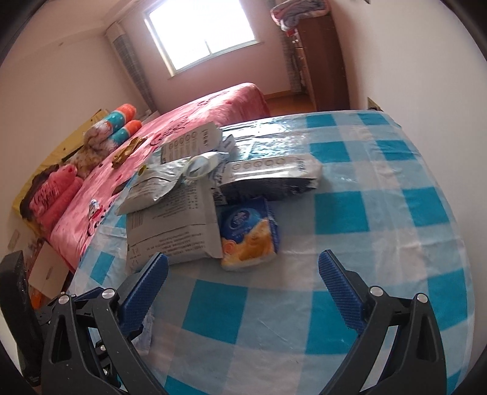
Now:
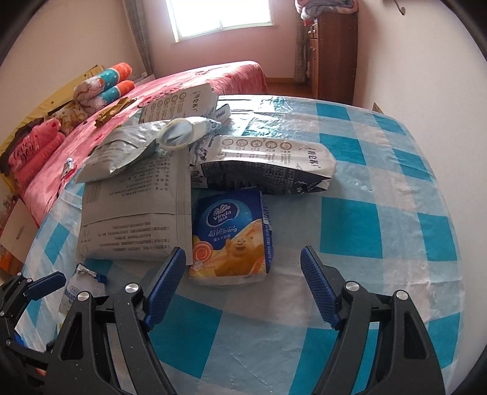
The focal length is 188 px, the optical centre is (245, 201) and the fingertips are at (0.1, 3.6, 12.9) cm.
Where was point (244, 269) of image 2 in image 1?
[259, 252]
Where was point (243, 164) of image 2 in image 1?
[250, 181]
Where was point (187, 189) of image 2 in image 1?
[211, 206]
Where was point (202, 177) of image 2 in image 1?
[221, 196]
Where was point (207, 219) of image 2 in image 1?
[229, 224]
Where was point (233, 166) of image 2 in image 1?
[243, 184]
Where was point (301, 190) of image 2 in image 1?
[296, 192]
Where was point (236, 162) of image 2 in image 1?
[245, 180]
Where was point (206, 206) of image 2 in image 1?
[227, 216]
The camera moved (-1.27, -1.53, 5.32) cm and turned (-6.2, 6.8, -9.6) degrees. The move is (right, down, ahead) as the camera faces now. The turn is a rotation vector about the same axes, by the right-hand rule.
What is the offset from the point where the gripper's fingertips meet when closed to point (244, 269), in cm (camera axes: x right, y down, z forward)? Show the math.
Match in image 1: (259, 252)
Lens distortion: small
With the camera's turn undone = (259, 252) rotated by (6.2, -6.8, 9.6) degrees = (230, 231)
Shift in y = 231 - 269 = -38 px
Pixels from centre = 231 - 201 = 30 px
Depth = (focal length * move down - pixels from centre * move ahead) / shift = (188 * (-1.53) - 30 * 5.32) / (-38) = (-287.64 - 159.6) / (-38) = -447.24 / (-38) = 11.8 cm
Right of the camera ~ 0.0 cm
Down from the camera ~ 4.5 cm
From the fingertips = (right, down, depth) - fingertips = (0.0, 4.5, 11.8) - (0.1, 3.6, 12.9) = (-0.1, 0.9, -1.1) cm
Between the fingers? yes
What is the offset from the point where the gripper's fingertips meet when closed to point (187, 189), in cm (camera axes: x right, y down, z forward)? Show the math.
Match in image 1: (211, 206)
Lens distortion: small
With the camera's turn undone = (211, 206) rotated by (6.2, -6.8, 9.6) degrees = (189, 178)
Shift in y = 178 - 189 = -11 px
Pixels from centre = 178 - 201 = -23 px
Depth = (focal length * move down - pixels from centre * move ahead) / shift = (188 * (-1.53) - (-23) * 5.32) / (-11) = (-287.64 - (-122.36)) / (-11) = -165.28 / (-11) = 15.0 cm
Right of the camera = (x - centre x) * depth / focal length = (187 - 245) * 15.0 / 188 = -4.6 cm
Down from the camera = (y - centre y) * depth / focal length = (189 - 201) * 15.0 / 188 = -1.0 cm
From the fingertips = (right, down, depth) - fingertips = (-4.6, -1.0, 15.0) - (0.1, 3.6, 12.9) = (-4.7, -4.6, 2.1) cm
Between the fingers? no
